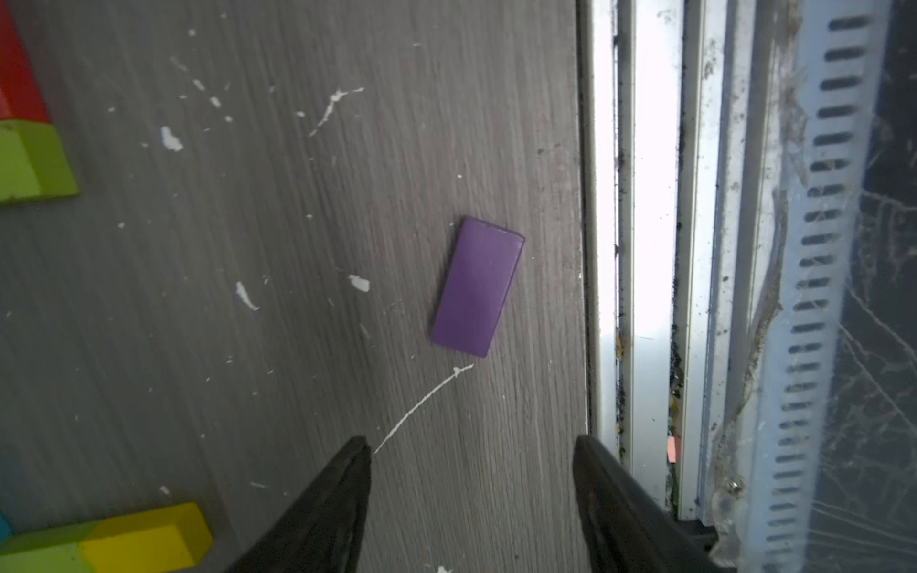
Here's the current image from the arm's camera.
I want to point straight at the purple block at x=488, y=247. In my camera view, up or down?
Answer: Up.
I want to point straight at the yellow block at x=160, y=540. In my camera view, up or down?
Answer: Down.
left or right for the purple block at x=488, y=247
Answer: Right.
Does the yellow block at x=160, y=540 appear on the right-hand side relative to the gripper? Return a boolean.
Answer: False
